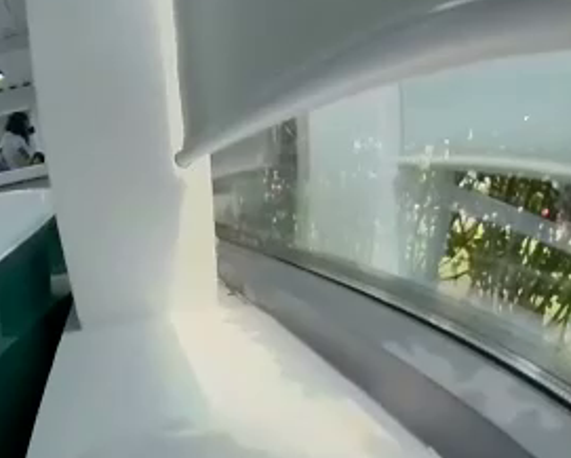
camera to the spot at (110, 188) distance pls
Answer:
Around 36.2cm.
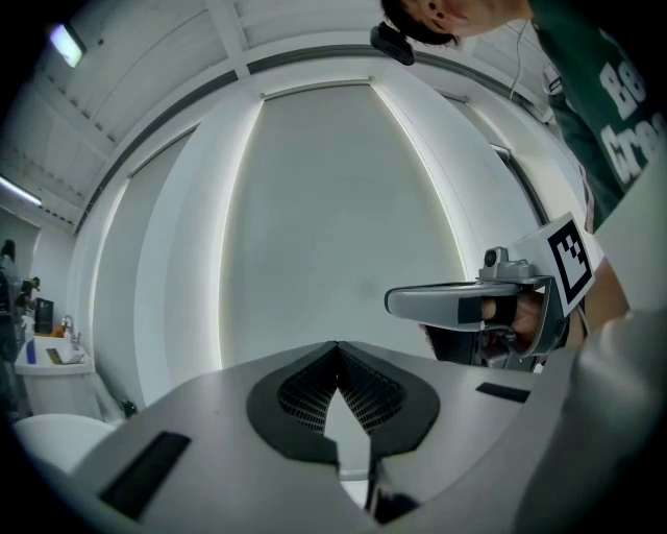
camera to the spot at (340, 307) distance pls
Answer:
Around 38.0cm.
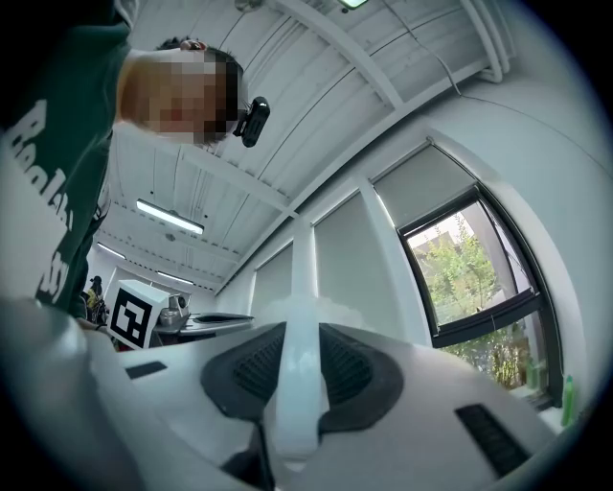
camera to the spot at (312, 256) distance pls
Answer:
Around 151.0cm.
